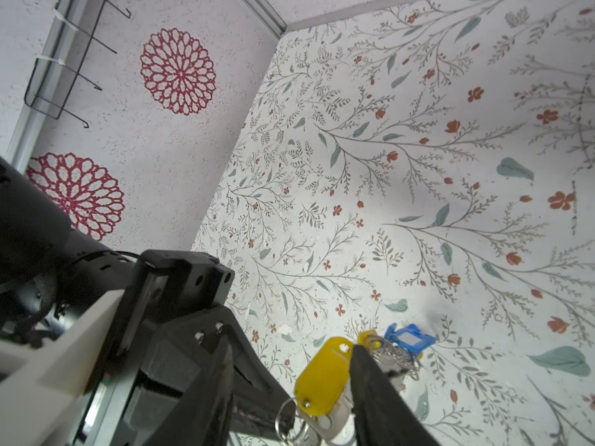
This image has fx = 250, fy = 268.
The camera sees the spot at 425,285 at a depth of 28.2 centimetres.
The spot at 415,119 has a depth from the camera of 33.6 centimetres.
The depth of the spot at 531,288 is 22.7 centimetres.
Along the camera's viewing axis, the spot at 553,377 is 20.7 centimetres out.
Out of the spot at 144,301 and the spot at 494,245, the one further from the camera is the spot at 494,245.
